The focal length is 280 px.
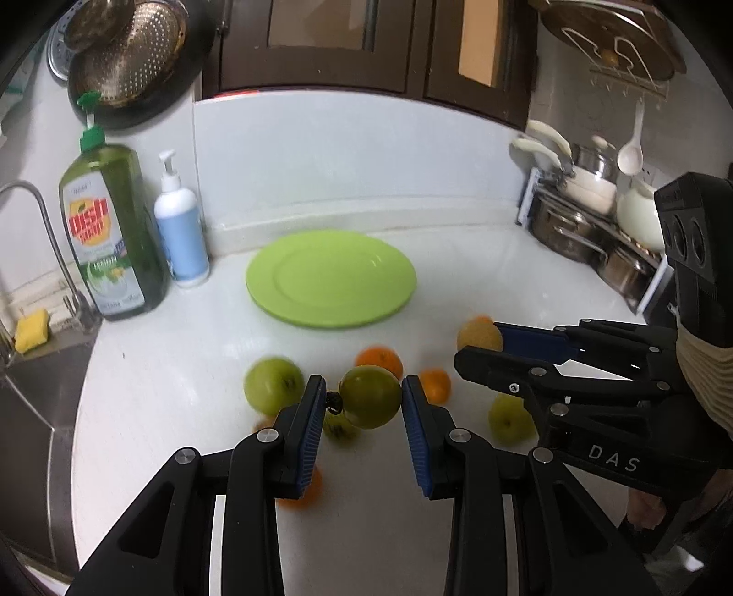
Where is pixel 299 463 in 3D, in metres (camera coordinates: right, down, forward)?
(-0.018, 0.043, 0.070)

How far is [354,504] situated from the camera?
16.7 cm

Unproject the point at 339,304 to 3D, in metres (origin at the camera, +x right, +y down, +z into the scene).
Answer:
(-0.027, -0.008, 0.327)

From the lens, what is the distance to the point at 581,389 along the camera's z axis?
0.079 m

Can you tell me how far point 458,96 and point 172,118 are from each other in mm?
543

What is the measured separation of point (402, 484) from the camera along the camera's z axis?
7.10 inches

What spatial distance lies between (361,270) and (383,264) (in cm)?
3.3

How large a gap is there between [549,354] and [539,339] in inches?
0.43

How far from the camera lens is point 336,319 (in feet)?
0.957

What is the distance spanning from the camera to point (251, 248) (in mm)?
422

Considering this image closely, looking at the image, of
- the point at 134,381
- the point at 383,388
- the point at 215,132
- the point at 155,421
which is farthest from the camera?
the point at 215,132

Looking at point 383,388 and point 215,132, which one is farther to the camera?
point 215,132

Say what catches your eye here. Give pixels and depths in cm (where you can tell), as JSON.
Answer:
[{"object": "rack", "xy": [604, 224]}, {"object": "empty green plate", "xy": [330, 279], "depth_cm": 36.6}, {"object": "small green fruit", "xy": [370, 396], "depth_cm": 10.8}, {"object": "tan fruit", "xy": [478, 337], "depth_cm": 14.2}, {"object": "green apple", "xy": [272, 385], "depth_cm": 19.3}, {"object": "white-and-blue pump bottle", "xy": [181, 238], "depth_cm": 28.7}]

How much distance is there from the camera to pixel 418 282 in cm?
38.7

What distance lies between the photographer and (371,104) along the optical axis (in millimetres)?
359

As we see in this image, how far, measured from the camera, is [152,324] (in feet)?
0.916

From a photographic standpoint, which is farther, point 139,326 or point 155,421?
point 139,326
